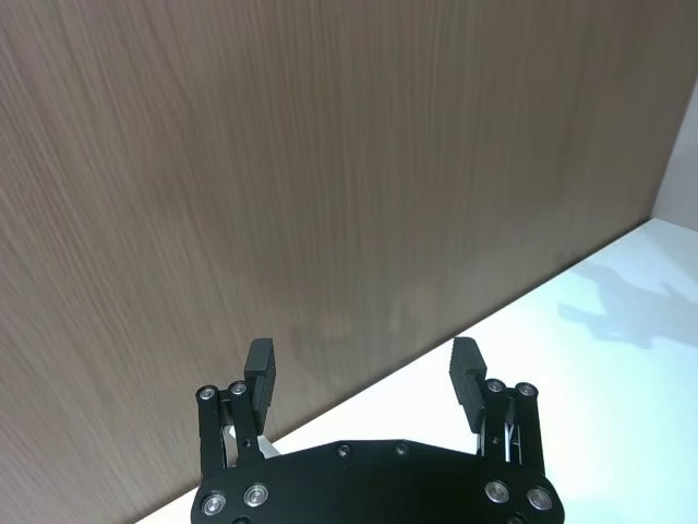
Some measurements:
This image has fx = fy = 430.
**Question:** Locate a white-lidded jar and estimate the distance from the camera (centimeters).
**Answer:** There isn't a white-lidded jar in this view.

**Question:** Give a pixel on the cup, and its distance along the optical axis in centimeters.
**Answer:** I don't see the cup anywhere in the frame.

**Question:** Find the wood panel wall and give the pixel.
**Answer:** column 327, row 164

